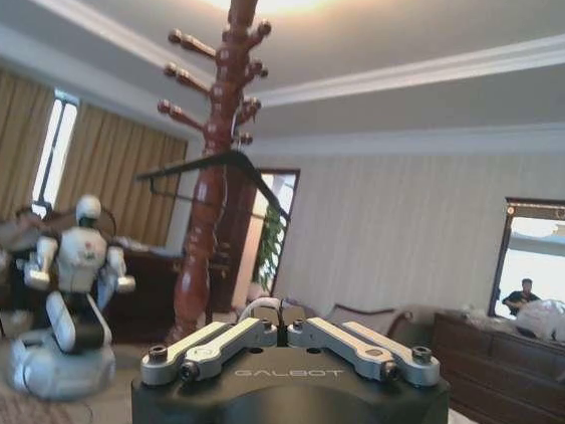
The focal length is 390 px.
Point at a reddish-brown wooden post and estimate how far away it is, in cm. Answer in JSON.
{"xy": [235, 68], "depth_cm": 95.4}
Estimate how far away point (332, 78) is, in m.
3.394
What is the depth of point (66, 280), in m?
2.474
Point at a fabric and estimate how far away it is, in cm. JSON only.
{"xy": [112, 149], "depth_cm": 472.1}
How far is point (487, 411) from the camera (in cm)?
257.2
